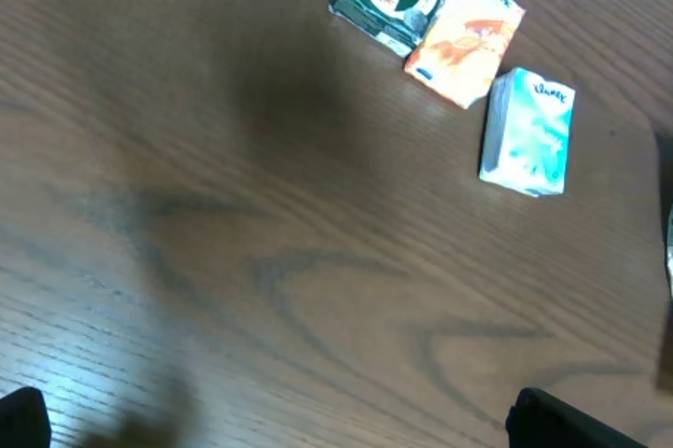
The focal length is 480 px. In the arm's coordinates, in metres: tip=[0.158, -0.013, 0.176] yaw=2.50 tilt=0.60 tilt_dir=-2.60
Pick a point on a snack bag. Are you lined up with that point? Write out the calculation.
Snack bag: pixel (452, 64)
Spot straight below the gripper: (191, 336)
Gap right in the image ≈ 0.158 m
Gap up in the image ≈ 0.170 m
Image right, in the arm's axes = (cos(yaw), sin(yaw)) = (cos(2.50), sin(2.50)) = (-0.801, 0.598)
Image up, in the arm's axes = (-sin(yaw), cos(yaw)) = (-0.598, -0.801)
Move = gap right · image right + gap up · image up = 0.158 · (-0.801, 0.598) + 0.170 · (-0.598, -0.801) = (-0.228, -0.042) m
New position = tip + move = (0.158, -0.013) + (-0.228, -0.042) = (-0.070, -0.055) m
Distance to move = √((-0.228)² + (-0.042)²) = 0.232 m
Lined up (within 0.02 m)? 0.232 ≥ 0.02, so no
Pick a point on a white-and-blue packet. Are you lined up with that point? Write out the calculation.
White-and-blue packet: pixel (524, 158)
Spot straight below the gripper: (191, 336)
Gap right in the image ≈ 0.208 m
Gap up in the image ≈ 0.113 m
Image right, in the arm's axes = (cos(yaw), sin(yaw)) = (cos(2.50), sin(2.50)) = (-0.801, 0.598)
Image up, in the arm's axes = (-sin(yaw), cos(yaw)) = (-0.598, -0.801)
Move = gap right · image right + gap up · image up = 0.208 · (-0.801, 0.598) + 0.113 · (-0.598, -0.801) = (-0.234, 0.034) m
New position = tip + move = (0.158, -0.013) + (-0.234, 0.034) = (-0.076, 0.021) m
Distance to move = √((-0.234)² + 0.034²) = 0.236 m
Lined up (within 0.02 m)? 0.236 ≥ 0.02, so no
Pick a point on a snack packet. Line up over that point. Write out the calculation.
Snack packet: pixel (386, 6)
Spot straight below the gripper: (191, 336)
Gap right in the image ≈ 0.111 m
Gap up in the image ≈ 0.199 m
Image right, in the arm's axes = (cos(yaw), sin(yaw)) = (cos(2.50), sin(2.50)) = (-0.801, 0.598)
Image up, in the arm's axes = (-sin(yaw), cos(yaw)) = (-0.598, -0.801)
Move = gap right · image right + gap up · image up = 0.111 · (-0.801, 0.598) + 0.199 · (-0.598, -0.801) = (-0.208, -0.093) m
New position = tip + move = (0.158, -0.013) + (-0.208, -0.093) = (-0.050, -0.106) m
Distance to move = √((-0.208)² + (-0.093)²) = 0.228 m
Lined up already (within 0.02 m)? 0.228 ≥ 0.02, so no
